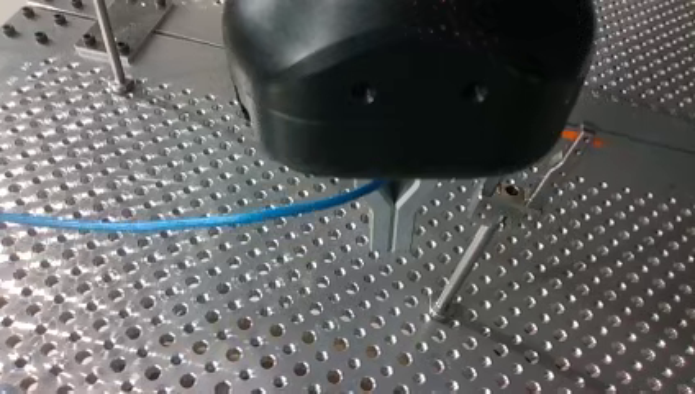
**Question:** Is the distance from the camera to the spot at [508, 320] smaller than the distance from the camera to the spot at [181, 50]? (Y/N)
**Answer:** Y

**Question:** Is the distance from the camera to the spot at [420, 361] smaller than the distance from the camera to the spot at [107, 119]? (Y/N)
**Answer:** Y

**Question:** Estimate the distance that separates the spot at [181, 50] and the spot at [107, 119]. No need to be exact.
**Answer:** 10 cm

